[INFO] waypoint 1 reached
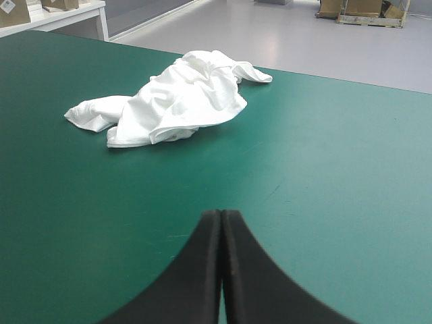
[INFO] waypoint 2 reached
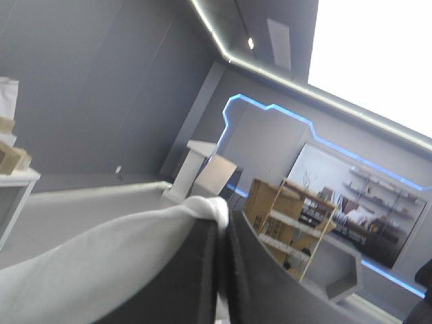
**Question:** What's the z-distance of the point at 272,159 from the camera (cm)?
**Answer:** 584.5cm

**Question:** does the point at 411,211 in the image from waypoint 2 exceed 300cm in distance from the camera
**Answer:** yes

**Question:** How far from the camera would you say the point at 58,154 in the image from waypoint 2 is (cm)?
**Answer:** 402.0cm

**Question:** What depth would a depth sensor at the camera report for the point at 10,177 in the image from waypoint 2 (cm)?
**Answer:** 230.8cm

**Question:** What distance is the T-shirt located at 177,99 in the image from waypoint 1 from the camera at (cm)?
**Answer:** 48.5cm

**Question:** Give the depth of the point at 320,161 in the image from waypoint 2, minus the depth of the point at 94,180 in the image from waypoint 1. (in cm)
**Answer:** 521.0cm

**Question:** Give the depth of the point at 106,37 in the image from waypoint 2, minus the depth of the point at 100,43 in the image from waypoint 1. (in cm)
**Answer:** 295.4cm

